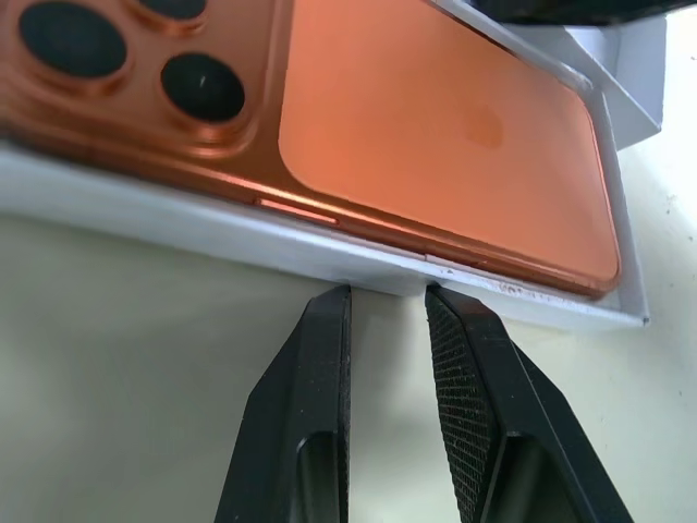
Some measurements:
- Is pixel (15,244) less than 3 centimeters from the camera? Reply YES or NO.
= NO
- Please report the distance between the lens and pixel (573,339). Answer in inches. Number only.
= 5.5
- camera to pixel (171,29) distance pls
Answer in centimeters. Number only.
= 7.0
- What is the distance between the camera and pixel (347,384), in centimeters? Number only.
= 7.3
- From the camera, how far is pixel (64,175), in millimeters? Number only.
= 62
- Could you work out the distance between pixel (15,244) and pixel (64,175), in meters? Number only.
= 0.023
